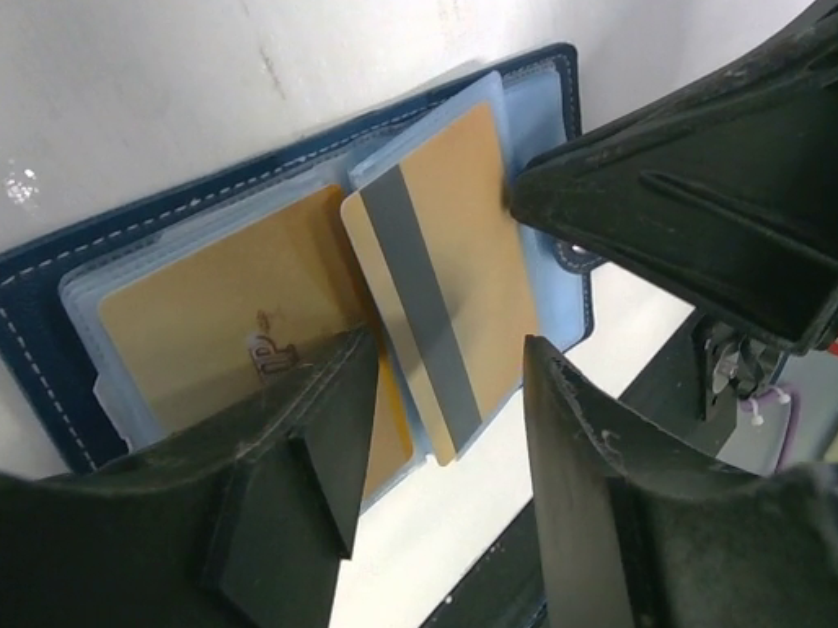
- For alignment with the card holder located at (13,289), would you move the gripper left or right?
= left
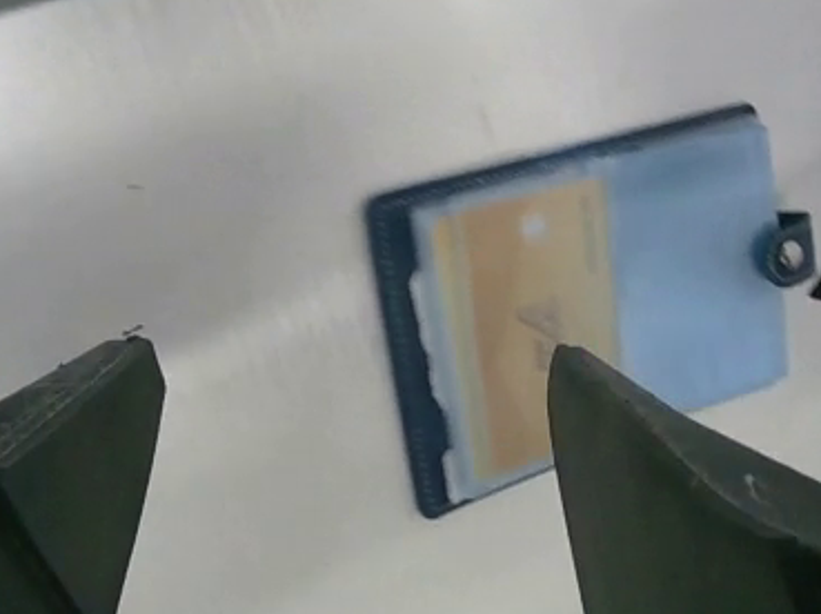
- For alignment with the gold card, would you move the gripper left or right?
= right
